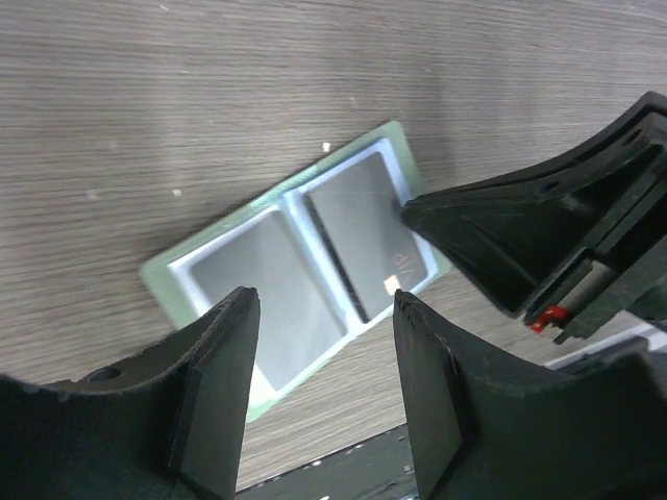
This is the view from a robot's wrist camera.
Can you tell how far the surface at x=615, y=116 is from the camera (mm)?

336 mm

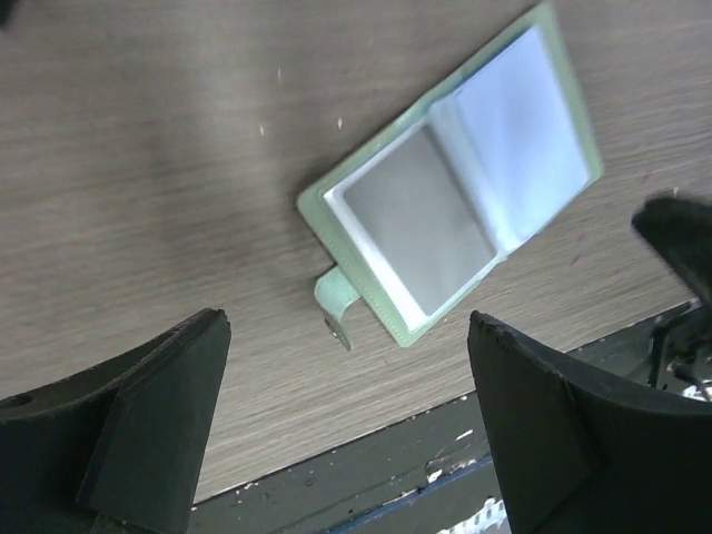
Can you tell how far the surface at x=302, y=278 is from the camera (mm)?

207 mm

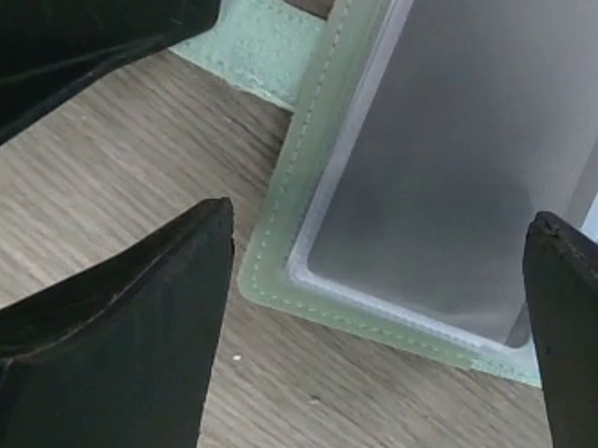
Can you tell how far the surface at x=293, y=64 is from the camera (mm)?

157 mm

